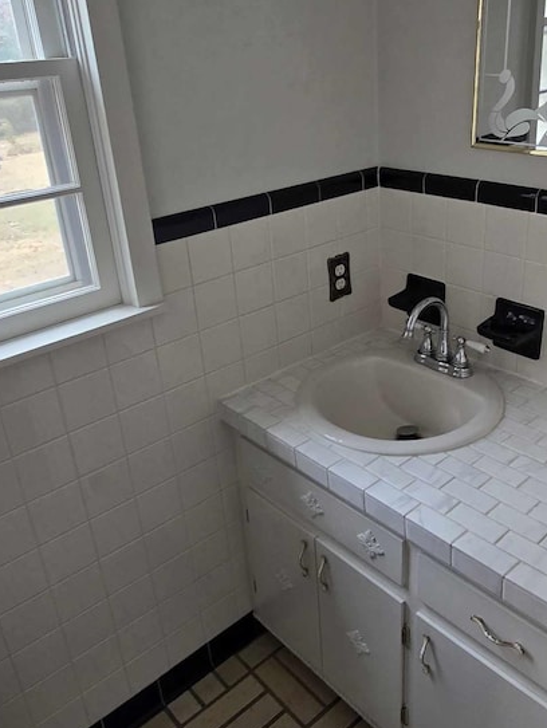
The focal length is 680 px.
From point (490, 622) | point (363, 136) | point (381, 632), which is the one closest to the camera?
point (490, 622)

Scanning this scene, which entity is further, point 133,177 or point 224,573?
point 224,573

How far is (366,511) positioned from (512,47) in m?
1.08

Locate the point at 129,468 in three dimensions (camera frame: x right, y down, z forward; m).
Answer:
(-0.35, 0.25, 1.69)

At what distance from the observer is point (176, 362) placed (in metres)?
1.69

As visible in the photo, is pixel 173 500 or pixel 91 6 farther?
pixel 173 500

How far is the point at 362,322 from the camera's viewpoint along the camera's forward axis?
2.05 meters

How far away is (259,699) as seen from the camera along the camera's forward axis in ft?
6.47

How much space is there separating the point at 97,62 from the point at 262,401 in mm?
877

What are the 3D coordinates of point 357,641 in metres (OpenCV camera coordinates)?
(0.20, 0.67, 1.67)

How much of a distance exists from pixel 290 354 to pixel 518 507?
0.79 m

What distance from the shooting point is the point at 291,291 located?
1.85m

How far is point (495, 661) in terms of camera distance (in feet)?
4.29

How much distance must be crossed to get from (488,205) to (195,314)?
78 centimetres

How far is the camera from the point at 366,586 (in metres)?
1.56

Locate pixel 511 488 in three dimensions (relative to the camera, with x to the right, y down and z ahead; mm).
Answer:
(491, 257, 1386)

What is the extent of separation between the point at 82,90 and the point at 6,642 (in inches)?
47.8

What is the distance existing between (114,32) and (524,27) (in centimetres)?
87

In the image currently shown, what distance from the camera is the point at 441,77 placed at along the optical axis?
165 cm

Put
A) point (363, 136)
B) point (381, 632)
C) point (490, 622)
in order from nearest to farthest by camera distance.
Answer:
point (490, 622) < point (381, 632) < point (363, 136)

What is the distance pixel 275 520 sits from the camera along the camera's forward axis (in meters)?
1.80

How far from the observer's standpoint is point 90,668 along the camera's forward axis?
1.79 metres
